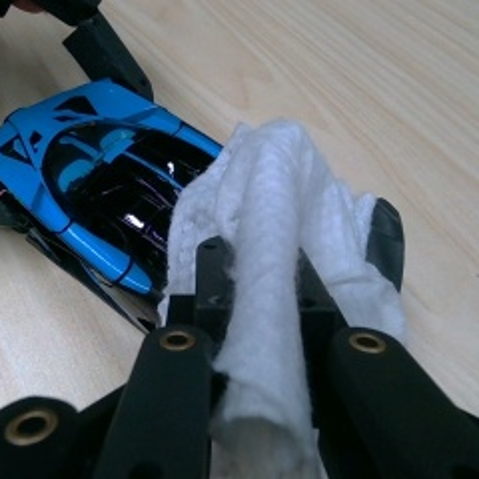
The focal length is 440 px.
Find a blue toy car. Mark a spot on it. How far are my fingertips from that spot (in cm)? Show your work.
Where the fingertips would meet: pixel (237, 264), depth ≈ 11.2 cm
Blue toy car: pixel (90, 160), depth ≈ 14.3 cm
Forward = object depth - fingertip depth = 14.3 - 11.2 = 3.1 cm
Right of the fingertips ≈ -4.6 cm
Down from the fingertips ≈ -3.2 cm
Straight-line distance = √(forward² + right² + down²) = √(3.1² + (-4.6)² + (-3.2)²) = 6.4 cm
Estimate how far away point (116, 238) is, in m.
0.13
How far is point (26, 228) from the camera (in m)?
0.14
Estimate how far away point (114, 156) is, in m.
0.14
